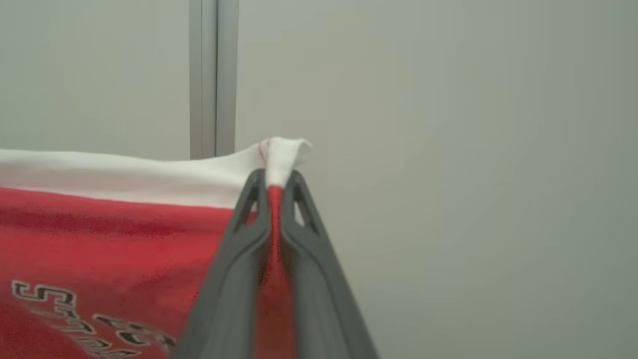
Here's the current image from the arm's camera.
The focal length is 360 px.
(1) Say whether the surface at (513, 289) is located less than 100 cm from the camera that shot this.
Solution: Yes.
(2) For this image, is the surface at (406, 231) less than 30 cm away from the camera?
Solution: No.
(3) distance the surface at (431, 242) and the surface at (406, 231)
Solution: I get 3.7 cm.
